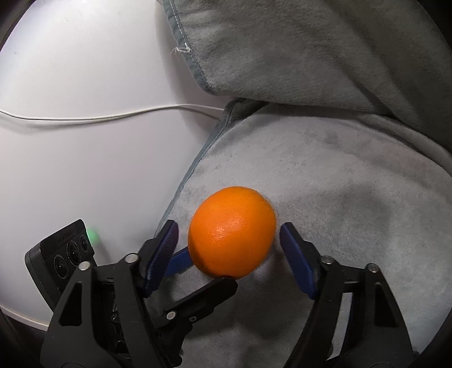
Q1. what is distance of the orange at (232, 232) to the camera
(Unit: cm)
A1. 10.3

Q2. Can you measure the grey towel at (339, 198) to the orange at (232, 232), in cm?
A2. 8.9

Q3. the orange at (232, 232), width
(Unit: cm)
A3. 6.2

